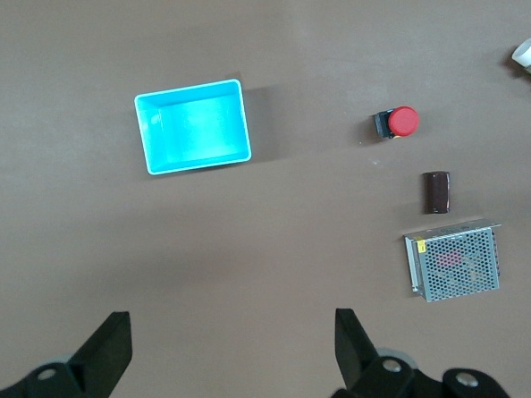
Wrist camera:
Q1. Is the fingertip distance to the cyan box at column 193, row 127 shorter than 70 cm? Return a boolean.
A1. true

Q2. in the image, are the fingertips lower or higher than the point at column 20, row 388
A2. higher

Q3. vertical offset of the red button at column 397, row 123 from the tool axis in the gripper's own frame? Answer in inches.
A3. 5 up

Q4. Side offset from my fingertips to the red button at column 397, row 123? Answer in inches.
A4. 8 to the right

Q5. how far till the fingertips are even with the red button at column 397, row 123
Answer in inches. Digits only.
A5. 12

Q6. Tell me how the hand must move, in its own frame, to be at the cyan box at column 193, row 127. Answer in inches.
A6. 3 to the left, 5 up, 15 forward

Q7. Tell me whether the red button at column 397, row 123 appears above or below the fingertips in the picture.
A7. above

